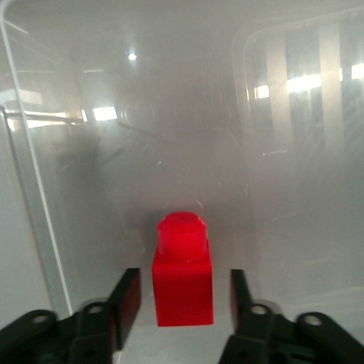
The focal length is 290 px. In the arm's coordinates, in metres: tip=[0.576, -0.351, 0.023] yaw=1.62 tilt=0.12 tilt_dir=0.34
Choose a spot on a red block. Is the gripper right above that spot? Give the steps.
Red block: at (183, 277)
Spot straight below the gripper: (184, 296)
Gap right in the image ≈ 0.000 m
Gap up in the image ≈ 0.018 m
Image right, in the arm's axes = (cos(yaw), sin(yaw)) = (cos(1.62), sin(1.62)) = (-0.049, 0.999)
Image up, in the arm's axes = (-sin(yaw), cos(yaw)) = (-0.999, -0.049)
Move = gap right · image right + gap up · image up = 0.000 · (-0.049, 0.999) + 0.018 · (-0.999, -0.049) = (-0.018, -0.001) m
New position = tip + move = (0.576, -0.351) + (-0.018, -0.001) = (0.558, -0.352) m
Length of the move = √((-0.018)² + (-0.001)²) = 0.018 m
Lined up (within 0.02 m)? 0.018 < 0.02, so yes
